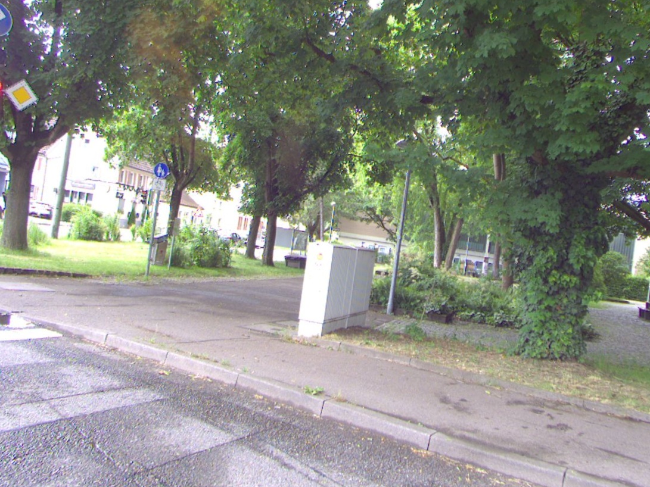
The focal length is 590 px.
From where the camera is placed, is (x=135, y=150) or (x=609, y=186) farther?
(x=135, y=150)

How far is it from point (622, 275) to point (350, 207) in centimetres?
2423

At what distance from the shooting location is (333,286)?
852cm

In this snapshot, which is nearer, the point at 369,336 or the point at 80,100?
the point at 369,336

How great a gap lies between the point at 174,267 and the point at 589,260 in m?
14.2

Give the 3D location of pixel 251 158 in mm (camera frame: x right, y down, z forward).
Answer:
(-2828, -3213, 23055)

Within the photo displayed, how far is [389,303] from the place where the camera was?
14616 mm

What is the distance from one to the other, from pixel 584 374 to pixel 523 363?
828 millimetres

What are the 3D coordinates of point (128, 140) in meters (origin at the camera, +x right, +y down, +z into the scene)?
(-8.78, -4.44, 26.89)

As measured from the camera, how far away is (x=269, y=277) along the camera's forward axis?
21.8m

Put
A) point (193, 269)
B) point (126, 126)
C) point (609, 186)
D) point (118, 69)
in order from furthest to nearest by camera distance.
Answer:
point (126, 126) > point (193, 269) > point (118, 69) > point (609, 186)

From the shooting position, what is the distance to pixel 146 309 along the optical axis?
984 cm

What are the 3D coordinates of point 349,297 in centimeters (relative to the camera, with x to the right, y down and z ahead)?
(39, 81, 926)

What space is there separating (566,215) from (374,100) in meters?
3.64

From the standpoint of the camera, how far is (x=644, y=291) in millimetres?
50976

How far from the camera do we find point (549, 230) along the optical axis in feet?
27.2

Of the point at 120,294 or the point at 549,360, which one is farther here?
the point at 120,294

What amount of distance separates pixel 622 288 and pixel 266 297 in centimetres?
4677

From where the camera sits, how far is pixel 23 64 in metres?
14.8

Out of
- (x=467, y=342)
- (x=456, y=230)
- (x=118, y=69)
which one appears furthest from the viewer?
(x=456, y=230)

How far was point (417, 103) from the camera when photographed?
26.4ft

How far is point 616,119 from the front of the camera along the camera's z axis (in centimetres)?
801

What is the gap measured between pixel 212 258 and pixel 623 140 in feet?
53.9
